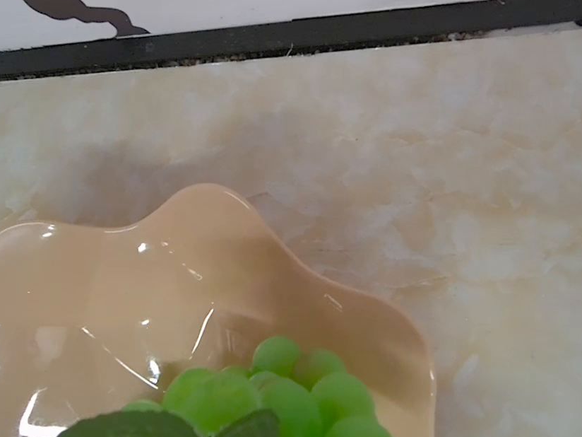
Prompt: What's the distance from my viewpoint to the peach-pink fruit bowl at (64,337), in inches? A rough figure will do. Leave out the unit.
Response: 9

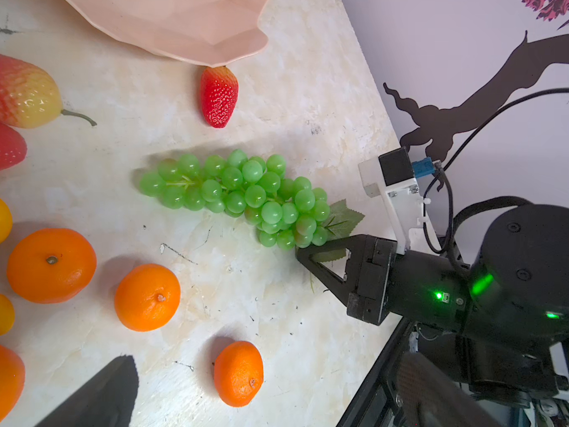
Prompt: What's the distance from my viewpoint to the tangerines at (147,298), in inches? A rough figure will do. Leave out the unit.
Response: 7

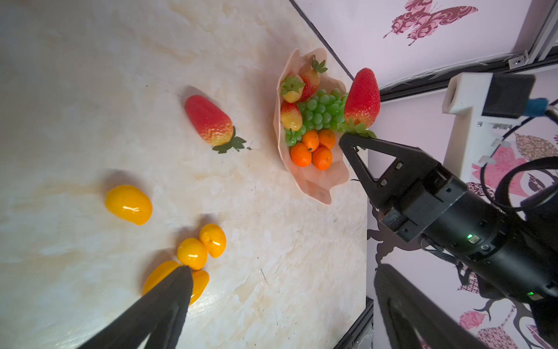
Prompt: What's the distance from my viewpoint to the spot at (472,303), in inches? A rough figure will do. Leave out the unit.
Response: 22

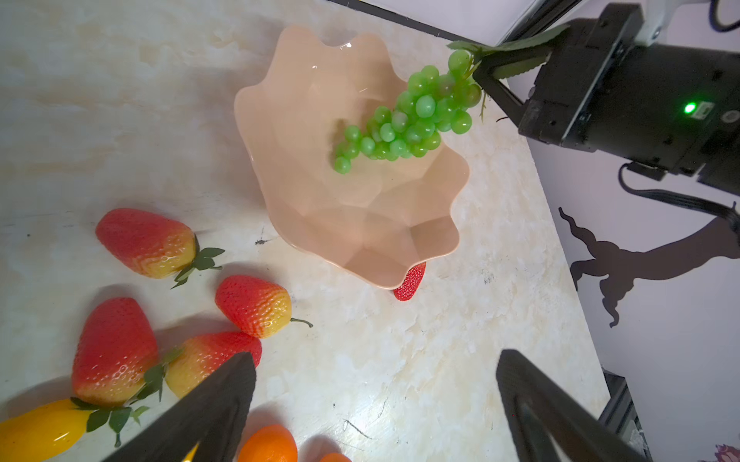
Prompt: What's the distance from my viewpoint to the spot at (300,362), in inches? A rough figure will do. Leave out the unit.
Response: 9

